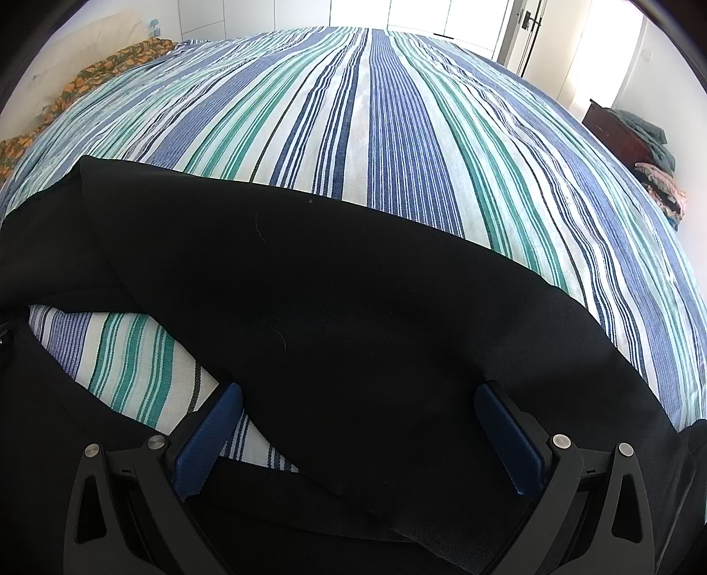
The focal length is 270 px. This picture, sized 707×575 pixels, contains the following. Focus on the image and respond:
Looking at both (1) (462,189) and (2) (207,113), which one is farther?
(2) (207,113)

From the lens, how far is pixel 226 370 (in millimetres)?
93

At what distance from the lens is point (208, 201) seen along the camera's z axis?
11.4cm

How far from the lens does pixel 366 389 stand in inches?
3.60

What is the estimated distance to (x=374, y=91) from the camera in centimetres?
21.7

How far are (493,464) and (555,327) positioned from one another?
6.6cm

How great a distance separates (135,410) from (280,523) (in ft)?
0.242

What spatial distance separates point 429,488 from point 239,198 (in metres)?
0.145

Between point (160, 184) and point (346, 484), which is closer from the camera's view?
point (346, 484)

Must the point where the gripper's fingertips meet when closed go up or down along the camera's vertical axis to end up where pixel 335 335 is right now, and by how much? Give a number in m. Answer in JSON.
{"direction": "up", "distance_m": 0.026}

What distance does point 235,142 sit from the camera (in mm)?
162

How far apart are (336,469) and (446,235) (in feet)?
0.341

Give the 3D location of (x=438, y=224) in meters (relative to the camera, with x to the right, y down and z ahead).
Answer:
(0.042, -0.041, 0.132)

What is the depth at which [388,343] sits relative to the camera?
0.098m

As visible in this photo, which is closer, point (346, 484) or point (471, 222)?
point (346, 484)

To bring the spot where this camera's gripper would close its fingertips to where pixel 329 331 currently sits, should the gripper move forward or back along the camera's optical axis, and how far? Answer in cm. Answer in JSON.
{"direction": "back", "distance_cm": 3.1}

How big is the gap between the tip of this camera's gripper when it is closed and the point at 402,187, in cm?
10.7

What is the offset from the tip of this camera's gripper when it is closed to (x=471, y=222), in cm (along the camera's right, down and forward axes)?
(6.0, -8.1, 0.5)

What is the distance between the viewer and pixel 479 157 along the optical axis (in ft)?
0.552

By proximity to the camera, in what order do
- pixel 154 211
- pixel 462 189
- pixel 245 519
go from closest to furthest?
pixel 245 519
pixel 154 211
pixel 462 189

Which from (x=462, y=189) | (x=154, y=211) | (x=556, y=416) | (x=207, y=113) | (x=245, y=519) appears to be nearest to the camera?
(x=245, y=519)

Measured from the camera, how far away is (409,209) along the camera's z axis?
135mm

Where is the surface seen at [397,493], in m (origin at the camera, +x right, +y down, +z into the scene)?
(0.014, 0.063, 0.075)

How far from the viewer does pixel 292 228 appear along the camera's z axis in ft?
0.360

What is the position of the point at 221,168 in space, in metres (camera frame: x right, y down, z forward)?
(-0.089, -0.090, 0.147)

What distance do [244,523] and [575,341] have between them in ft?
0.515

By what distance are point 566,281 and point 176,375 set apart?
0.649ft
